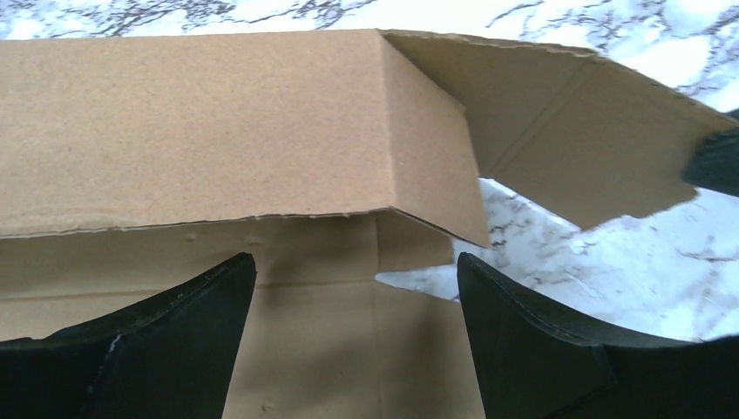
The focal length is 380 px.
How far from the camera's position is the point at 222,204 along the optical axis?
0.071 metres

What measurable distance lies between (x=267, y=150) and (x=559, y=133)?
93mm

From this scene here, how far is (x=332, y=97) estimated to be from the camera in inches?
3.17

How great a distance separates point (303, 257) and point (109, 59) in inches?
4.08

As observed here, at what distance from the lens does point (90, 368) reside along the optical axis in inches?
2.42

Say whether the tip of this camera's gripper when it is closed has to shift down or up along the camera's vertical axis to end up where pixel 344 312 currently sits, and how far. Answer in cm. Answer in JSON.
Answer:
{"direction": "down", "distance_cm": 2.4}

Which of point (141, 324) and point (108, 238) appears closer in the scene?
point (141, 324)

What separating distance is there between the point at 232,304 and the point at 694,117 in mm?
142

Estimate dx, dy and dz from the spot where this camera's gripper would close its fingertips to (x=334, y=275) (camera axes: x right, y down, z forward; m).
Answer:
(-0.010, 0.008, 0.018)

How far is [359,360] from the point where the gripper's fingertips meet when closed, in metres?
0.044

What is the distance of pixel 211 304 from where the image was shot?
108mm

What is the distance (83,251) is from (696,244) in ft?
0.921

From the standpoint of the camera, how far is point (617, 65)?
9.1 centimetres

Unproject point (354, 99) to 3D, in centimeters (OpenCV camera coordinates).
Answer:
(-0.4, -2.4, 8.1)

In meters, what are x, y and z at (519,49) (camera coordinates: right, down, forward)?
(0.036, -0.040, 0.092)

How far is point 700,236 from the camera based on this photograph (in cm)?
17.8

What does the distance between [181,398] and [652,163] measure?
14.6 cm

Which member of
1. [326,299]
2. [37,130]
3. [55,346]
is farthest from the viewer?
[326,299]

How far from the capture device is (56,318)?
158 millimetres

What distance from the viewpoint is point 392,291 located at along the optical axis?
16.7 centimetres

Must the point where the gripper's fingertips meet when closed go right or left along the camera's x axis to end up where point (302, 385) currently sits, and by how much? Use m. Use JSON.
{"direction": "left", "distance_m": 0.022}

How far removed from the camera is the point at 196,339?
99 mm

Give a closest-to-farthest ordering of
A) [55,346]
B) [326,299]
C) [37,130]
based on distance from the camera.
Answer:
[55,346] → [37,130] → [326,299]

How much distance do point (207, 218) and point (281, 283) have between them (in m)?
0.100

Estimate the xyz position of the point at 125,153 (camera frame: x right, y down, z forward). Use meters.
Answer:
(-0.050, -0.012, 0.076)

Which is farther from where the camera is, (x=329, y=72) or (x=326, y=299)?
(x=326, y=299)

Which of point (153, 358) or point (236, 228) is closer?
point (153, 358)
